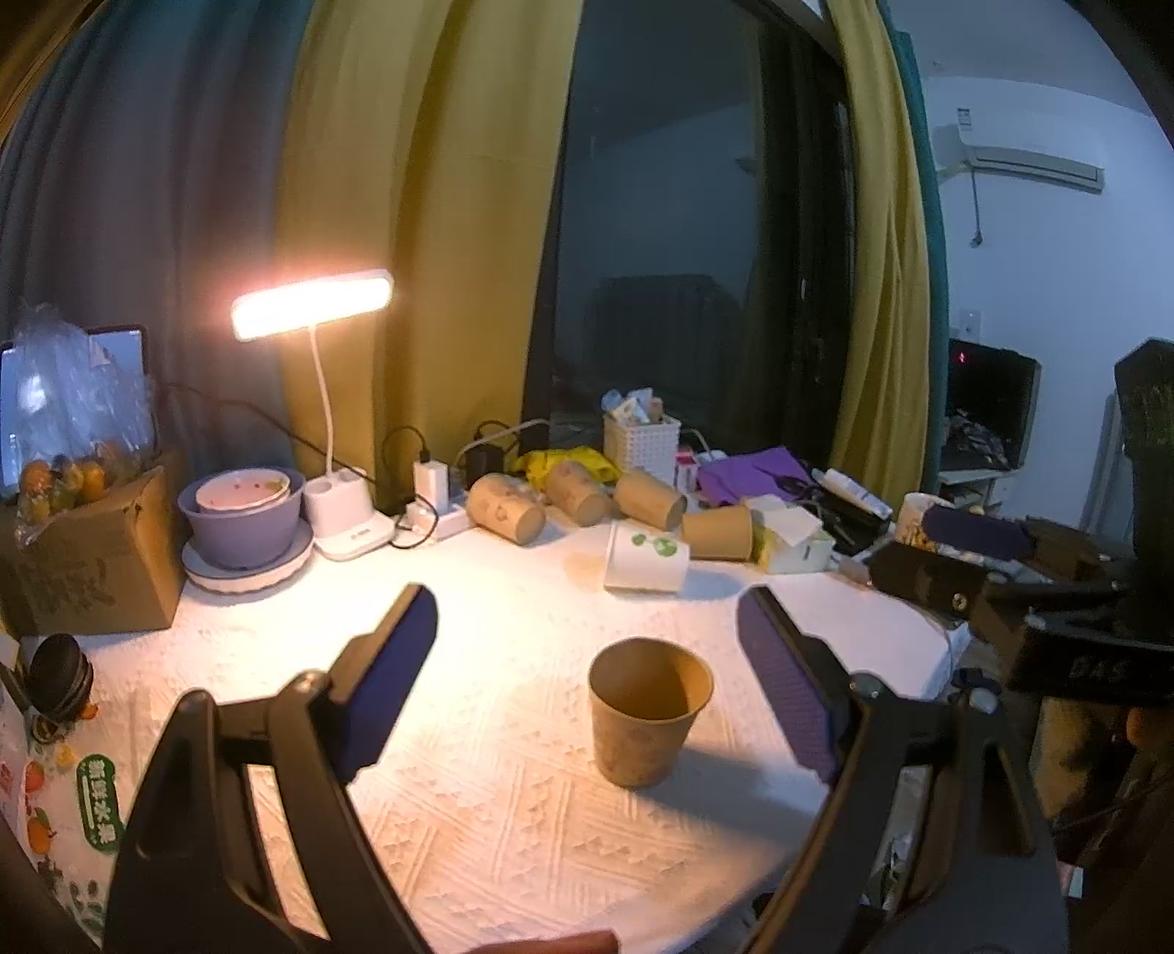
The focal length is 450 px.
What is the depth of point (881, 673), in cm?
32.1
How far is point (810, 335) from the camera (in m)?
1.097
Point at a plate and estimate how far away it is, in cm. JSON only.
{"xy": [210, 577], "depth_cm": 33.5}
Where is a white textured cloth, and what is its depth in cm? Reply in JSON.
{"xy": [499, 836], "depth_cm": 19.6}
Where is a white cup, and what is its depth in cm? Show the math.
Position in the image: (646, 558)
Edge pixels: (607, 553), (688, 565)
Apparent size = √((688 - 607)² + (565 - 553)²) = 82 px
Physical size ≈ 8.2 cm
Depth = focal length × physical size / apparent size = 450 × 8.2 / 82 = 45.0 cm
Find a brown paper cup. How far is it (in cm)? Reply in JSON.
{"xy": [650, 687], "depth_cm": 26.9}
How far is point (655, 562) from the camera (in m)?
0.435
